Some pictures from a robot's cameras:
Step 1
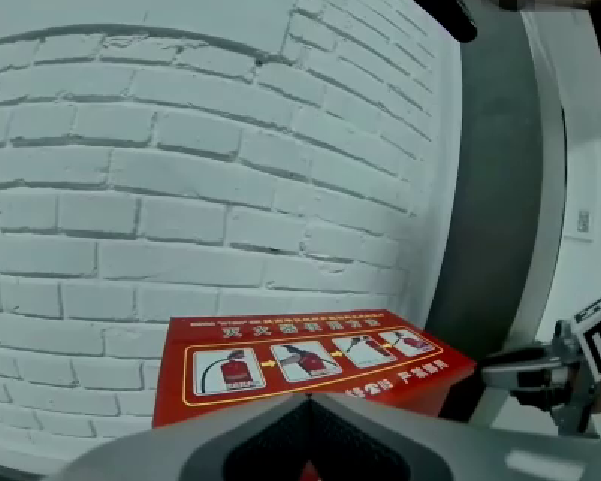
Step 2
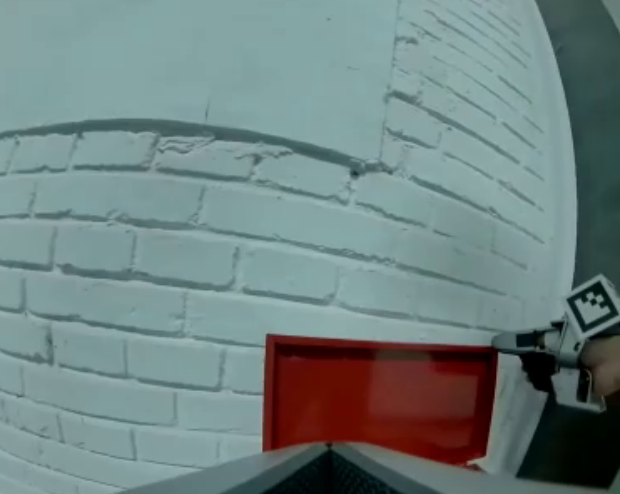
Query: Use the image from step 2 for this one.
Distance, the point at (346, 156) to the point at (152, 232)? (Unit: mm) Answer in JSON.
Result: {"answer_mm": 247}
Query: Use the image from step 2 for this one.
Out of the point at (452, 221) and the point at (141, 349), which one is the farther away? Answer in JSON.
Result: {"answer": "point at (452, 221)"}
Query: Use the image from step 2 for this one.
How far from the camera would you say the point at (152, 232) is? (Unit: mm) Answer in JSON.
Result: {"answer_mm": 268}
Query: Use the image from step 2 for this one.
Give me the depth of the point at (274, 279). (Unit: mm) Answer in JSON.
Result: {"answer_mm": 288}
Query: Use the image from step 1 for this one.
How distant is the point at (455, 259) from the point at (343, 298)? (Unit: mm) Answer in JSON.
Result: {"answer_mm": 283}
